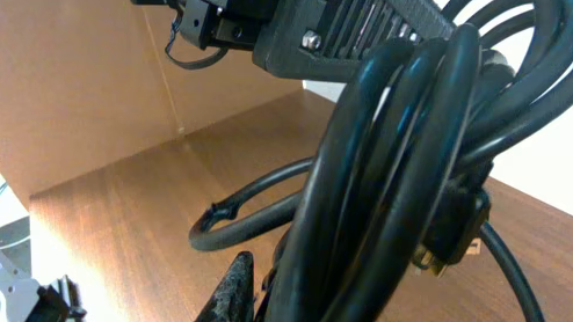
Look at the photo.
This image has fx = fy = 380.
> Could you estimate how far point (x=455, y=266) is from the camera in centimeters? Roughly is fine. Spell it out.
Fifty-eight centimetres
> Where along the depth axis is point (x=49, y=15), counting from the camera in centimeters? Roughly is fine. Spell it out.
Seventy-six centimetres
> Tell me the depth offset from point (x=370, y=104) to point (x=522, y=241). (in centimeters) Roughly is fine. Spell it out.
Fifty-three centimetres
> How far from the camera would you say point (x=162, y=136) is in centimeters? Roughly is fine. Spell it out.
One hundred one centimetres
